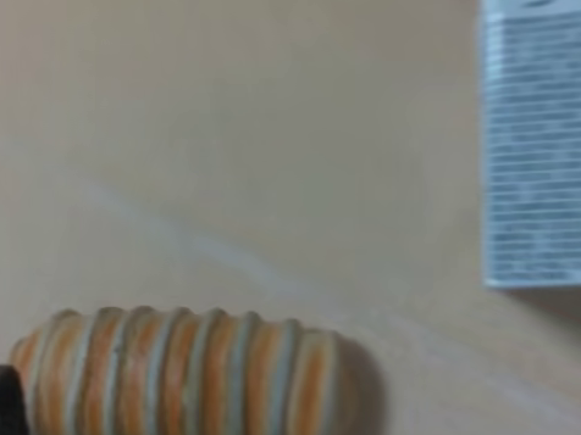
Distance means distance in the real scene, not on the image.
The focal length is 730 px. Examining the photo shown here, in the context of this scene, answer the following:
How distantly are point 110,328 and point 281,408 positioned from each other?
8.2 cm

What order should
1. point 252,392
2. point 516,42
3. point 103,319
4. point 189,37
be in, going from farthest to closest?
point 189,37, point 103,319, point 252,392, point 516,42

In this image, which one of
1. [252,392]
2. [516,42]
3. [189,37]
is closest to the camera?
[516,42]

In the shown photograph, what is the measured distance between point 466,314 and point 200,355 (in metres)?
0.109

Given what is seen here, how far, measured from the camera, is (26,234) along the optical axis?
0.358 meters

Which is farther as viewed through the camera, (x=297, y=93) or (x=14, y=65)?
(x=14, y=65)

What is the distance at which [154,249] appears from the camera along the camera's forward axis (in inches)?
13.39

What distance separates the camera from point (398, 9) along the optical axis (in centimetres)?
32.3

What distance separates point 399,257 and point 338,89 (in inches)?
3.12

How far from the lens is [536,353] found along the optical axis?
295 millimetres

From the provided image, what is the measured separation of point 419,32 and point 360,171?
65 millimetres

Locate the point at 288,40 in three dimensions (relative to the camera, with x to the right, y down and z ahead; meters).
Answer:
(-0.001, -0.081, 0.334)

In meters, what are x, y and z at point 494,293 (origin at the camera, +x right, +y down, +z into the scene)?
(0.082, 0.030, 0.301)

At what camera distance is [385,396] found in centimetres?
30.7

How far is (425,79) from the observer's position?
317 millimetres

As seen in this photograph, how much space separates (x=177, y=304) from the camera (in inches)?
13.16

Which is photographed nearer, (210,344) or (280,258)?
(210,344)

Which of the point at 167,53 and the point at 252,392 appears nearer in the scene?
the point at 252,392

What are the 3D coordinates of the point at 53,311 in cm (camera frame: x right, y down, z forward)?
(-11.3, 4.5, 34.9)

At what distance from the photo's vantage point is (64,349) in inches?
12.00

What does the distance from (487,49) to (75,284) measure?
0.710 feet

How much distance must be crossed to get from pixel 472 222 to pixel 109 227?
16.6cm

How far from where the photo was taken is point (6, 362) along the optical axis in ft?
1.144
